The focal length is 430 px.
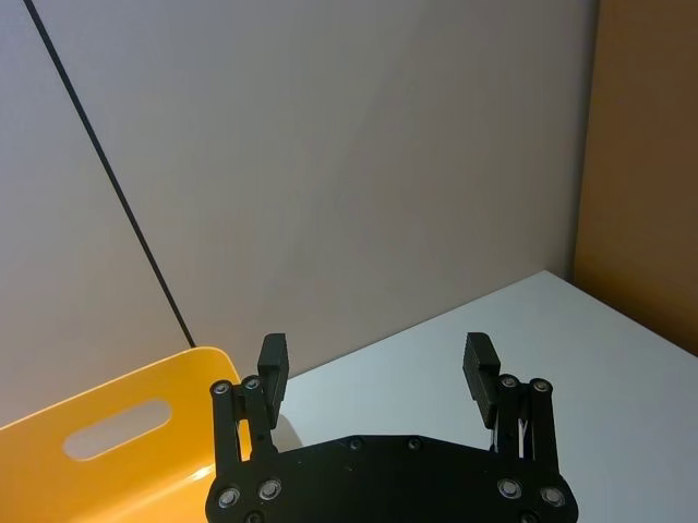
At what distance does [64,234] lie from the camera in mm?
323

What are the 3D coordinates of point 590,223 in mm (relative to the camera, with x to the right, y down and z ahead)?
(281, -44, 499)

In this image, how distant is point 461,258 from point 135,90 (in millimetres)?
354

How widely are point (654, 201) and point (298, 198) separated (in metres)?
0.342

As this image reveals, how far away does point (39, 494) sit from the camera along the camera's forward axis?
0.328m

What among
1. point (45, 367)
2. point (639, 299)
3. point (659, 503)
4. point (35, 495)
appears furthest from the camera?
point (639, 299)

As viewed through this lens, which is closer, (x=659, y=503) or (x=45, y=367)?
(x=659, y=503)

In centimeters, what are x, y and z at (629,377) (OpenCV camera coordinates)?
(26.1, 10.9, 39.8)

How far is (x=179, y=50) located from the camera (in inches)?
11.79

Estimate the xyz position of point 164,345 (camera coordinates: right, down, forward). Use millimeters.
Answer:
(-173, 78, 395)

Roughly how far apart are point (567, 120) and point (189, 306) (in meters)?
0.430

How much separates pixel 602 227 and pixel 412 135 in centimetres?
25.7

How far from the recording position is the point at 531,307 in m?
0.499

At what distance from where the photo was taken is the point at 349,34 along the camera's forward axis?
33.6cm

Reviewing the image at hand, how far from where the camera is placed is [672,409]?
36.5 cm

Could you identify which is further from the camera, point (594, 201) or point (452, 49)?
point (594, 201)

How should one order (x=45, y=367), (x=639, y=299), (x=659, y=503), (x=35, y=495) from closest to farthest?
(x=659, y=503) → (x=35, y=495) → (x=45, y=367) → (x=639, y=299)

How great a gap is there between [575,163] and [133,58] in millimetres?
453

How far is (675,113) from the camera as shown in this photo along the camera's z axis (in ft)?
1.192

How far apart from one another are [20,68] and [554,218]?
1.714ft

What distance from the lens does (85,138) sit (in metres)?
0.302

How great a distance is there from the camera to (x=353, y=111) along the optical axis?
365 mm

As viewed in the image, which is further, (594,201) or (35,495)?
(594,201)
